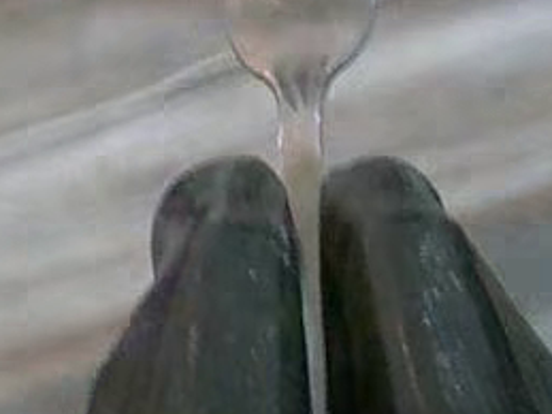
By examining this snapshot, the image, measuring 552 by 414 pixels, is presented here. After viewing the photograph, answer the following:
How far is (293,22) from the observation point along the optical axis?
0.12 metres

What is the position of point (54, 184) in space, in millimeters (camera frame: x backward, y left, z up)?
(-306, 79, 8)

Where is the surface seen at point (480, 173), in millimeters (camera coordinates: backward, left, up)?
(-263, -61, 10)

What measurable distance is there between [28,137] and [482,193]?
0.613ft

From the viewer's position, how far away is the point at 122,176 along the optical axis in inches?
11.95

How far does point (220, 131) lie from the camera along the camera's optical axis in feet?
1.05

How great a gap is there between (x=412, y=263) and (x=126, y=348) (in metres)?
0.03

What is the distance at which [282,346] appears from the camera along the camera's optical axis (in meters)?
0.07

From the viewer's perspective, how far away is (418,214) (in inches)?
3.21

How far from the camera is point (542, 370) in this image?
69 millimetres

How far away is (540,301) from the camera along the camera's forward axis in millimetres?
210

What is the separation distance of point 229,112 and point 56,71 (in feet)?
0.39

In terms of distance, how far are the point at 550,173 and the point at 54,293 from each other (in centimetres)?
14.8

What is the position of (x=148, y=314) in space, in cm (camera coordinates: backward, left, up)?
(-7.2, 1.1, -0.9)

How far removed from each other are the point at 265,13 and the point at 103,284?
144 mm

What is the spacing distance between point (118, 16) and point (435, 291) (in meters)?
0.42

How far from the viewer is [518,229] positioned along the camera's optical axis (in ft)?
0.77

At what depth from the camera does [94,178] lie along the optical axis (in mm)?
306
